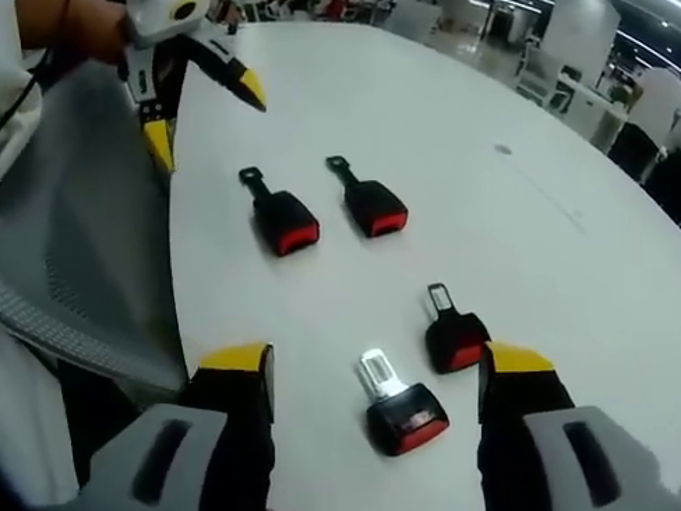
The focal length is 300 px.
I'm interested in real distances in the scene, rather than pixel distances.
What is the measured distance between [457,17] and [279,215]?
5347mm

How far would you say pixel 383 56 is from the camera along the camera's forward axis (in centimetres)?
97.6

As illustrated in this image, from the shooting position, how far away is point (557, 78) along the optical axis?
6.275 ft

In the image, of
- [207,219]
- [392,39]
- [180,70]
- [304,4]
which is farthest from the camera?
[304,4]

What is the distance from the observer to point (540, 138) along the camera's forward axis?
2.294 ft

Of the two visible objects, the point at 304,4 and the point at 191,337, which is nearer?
the point at 191,337

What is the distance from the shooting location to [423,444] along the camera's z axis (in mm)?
205

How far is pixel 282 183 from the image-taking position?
15.46 inches

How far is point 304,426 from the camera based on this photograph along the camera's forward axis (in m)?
0.208

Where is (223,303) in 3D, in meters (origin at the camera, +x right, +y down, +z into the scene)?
(-0.112, 0.048, 0.269)

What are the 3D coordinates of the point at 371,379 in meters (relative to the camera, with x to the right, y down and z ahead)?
(0.025, 0.108, 0.242)

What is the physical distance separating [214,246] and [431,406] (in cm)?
26.8

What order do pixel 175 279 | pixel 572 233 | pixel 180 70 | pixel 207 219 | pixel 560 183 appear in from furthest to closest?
pixel 560 183
pixel 572 233
pixel 207 219
pixel 175 279
pixel 180 70

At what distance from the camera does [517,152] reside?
1.935 feet

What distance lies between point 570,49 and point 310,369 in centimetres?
461.2

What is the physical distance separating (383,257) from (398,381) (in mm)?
143

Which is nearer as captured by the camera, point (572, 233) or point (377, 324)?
point (377, 324)

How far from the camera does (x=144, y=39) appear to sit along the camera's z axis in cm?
15.5

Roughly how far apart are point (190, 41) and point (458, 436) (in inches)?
16.59

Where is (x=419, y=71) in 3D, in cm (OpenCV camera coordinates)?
(27.8, -66.0, 89.5)

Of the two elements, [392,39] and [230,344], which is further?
[392,39]

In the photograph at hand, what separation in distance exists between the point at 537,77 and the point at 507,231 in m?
2.908

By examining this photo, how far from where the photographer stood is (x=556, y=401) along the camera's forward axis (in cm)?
6.0
